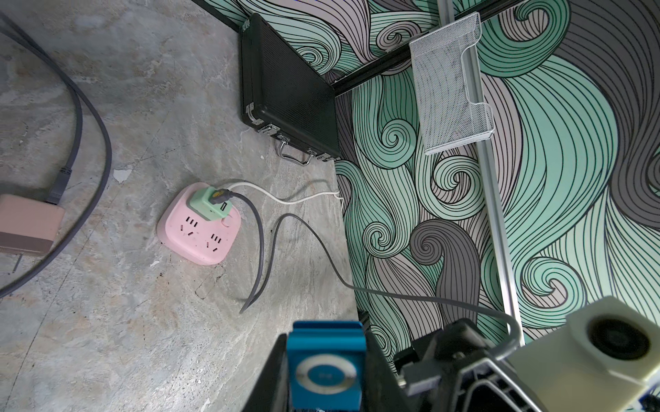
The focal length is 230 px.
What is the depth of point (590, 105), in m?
0.500
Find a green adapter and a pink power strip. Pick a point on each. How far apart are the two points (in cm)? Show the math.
Green adapter: pixel (214, 212), depth ≈ 31.2 cm
Pink power strip: pixel (200, 239), depth ≈ 33.1 cm
Difference in the image plane ≈ 4.6 cm
Depth difference = 33.1 - 31.2 = 1.9 cm
Straight-line distance = √(difference in the image plane² + depth difference²) = √(4.6² + 1.9²) = 5.0 cm
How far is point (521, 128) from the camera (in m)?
0.562
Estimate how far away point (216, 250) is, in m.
0.346
